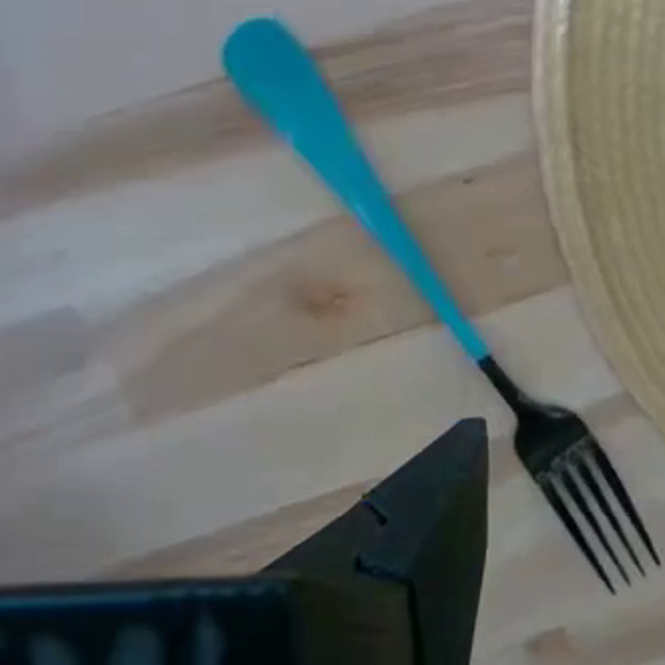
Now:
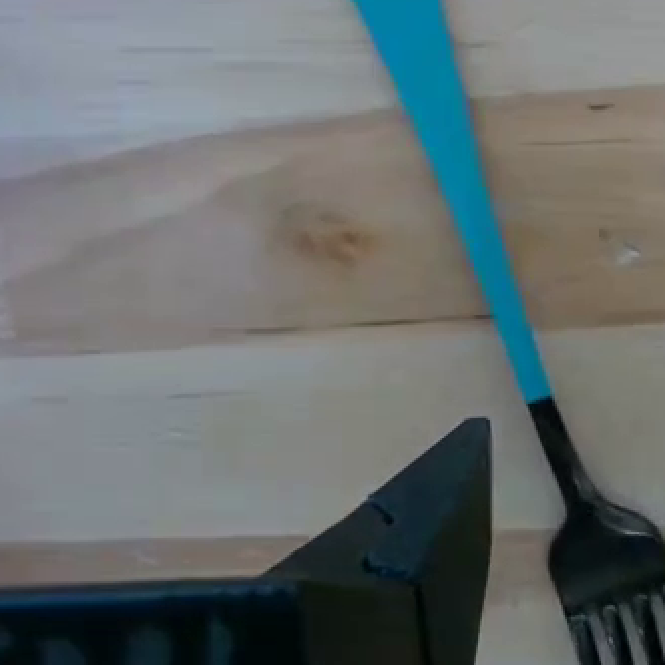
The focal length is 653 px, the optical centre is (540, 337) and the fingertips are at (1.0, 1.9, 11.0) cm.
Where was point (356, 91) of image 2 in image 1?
[316, 209]
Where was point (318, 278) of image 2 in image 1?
[323, 324]
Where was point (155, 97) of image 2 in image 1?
[191, 244]
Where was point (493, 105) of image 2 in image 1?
[405, 195]
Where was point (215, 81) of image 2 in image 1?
[227, 225]
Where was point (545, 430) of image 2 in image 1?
[492, 375]
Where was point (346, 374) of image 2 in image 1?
[358, 377]
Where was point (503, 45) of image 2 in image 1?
[401, 159]
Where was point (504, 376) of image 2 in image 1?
[455, 351]
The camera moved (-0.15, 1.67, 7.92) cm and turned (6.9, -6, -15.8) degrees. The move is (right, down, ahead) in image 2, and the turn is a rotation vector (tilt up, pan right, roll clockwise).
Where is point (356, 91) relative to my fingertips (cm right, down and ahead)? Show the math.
In image 1: (316, 209)
Lens distortion: small
With the camera's turn undone = (316, 209) rotated by (-6.9, 6, 15.8) degrees = (423, 246)
Parallax in y = 246 - 91 = 155 px
Pixels from centre = 246 - 337 = -91 px
Depth = (focal length * move down - pixels from centre * move ahead) / parallax = (653 * 1.67 - (-91) * 7.92) / 155 = (1090.51 - (-720.72)) / 155 = 1811.23 / 155 = 11.7 cm
Right of the camera = (x - centre x) * depth / focal length = (356 - 540) * 11.7 / 653 = -3.3 cm
Down from the camera = (y - centre y) * depth / focal length = (91 - 337) * 11.7 / 653 = -4.4 cm
From the fingertips = (right, down, depth) - fingertips = (-3.3, -4.4, 11.7) - (1.0, 1.9, 11.0) = (-4.3, -6.3, 0.7) cm
If I closed now, would that point be between the fingertips? no
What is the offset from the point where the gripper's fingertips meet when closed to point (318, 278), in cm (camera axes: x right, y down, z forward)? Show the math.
In image 1: (323, 324)
Lens distortion: small
With the camera's turn undone = (323, 324) rotated by (-6.9, 6, 15.8) degrees = (397, 353)
Parallax in x = 397 - 318 = 79 px
Pixels from centre = 397 - 540 = -143 px
Depth = (focal length * move right - pixels from centre * move ahead) / parallax = (653 * (-0.15) - (-143) * 7.92) / 79 = (-97.95 - (-1132.56)) / 79 = 1034.61 / 79 = 13.1 cm
Right of the camera = (x - centre x) * depth / focal length = (318 - 540) * 13.1 / 653 = -4.5 cm
Down from the camera = (y - centre y) * depth / focal length = (278 - 337) * 13.1 / 653 = -1.2 cm
From the fingertips = (right, down, depth) - fingertips = (-4.5, -1.2, 13.1) - (1.0, 1.9, 11.0) = (-5.5, -3.1, 2.1) cm
If I closed now, would that point be between the fingertips? no
